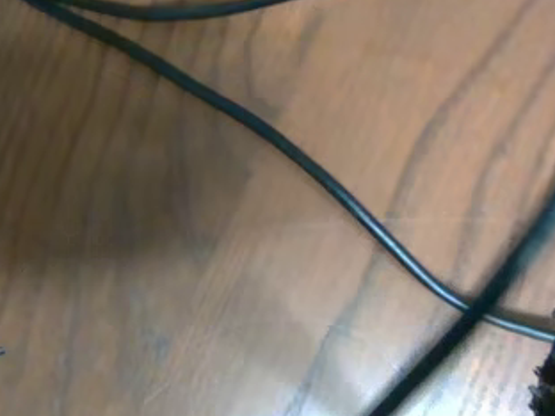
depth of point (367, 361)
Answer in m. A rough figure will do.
0.20 m, roughly.

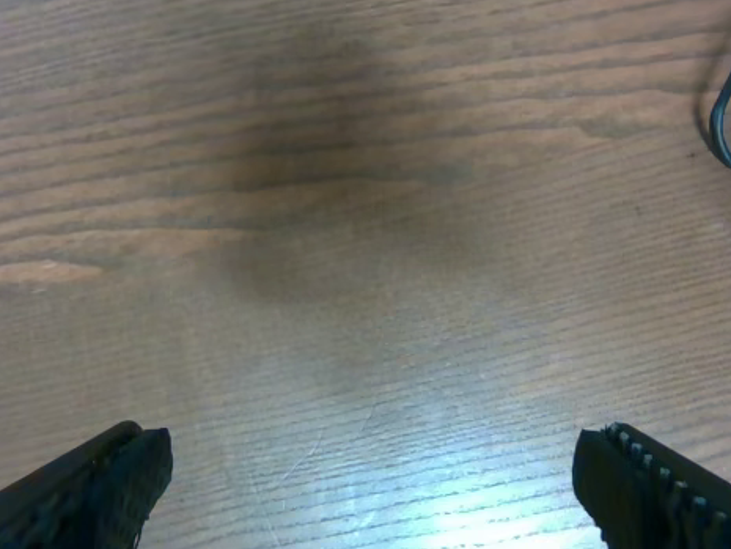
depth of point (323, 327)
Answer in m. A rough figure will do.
0.24 m, roughly.

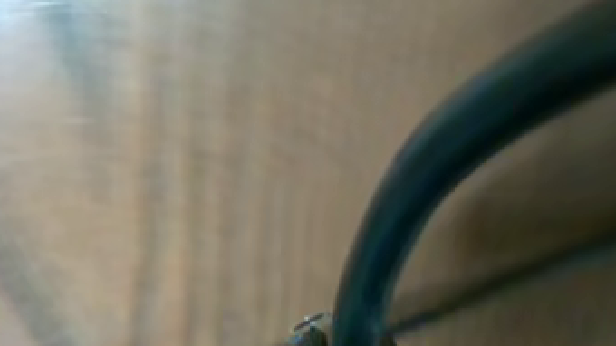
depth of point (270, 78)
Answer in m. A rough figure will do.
0.13 m, roughly.

